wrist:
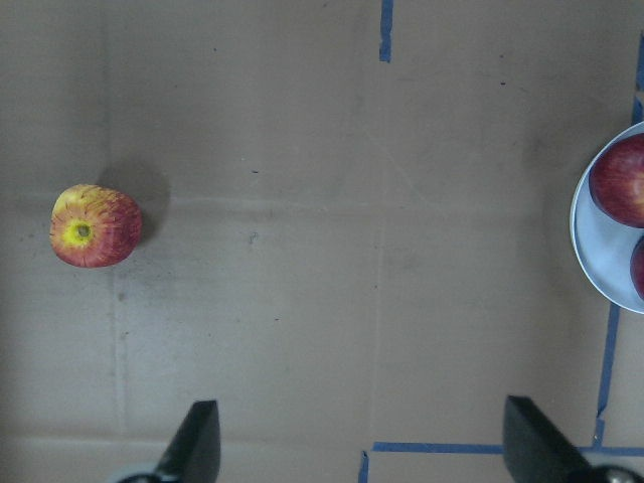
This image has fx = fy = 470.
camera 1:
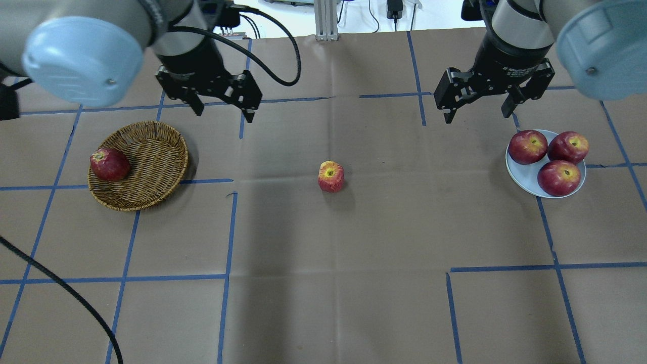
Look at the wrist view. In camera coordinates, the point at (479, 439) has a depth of 47.0 cm.
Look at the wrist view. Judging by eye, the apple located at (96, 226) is 37.2 cm from the camera.
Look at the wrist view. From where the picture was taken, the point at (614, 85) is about 42.4 cm away.
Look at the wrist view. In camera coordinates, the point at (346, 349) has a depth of 45.4 cm.
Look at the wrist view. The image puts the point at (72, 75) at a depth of 41.5 cm.
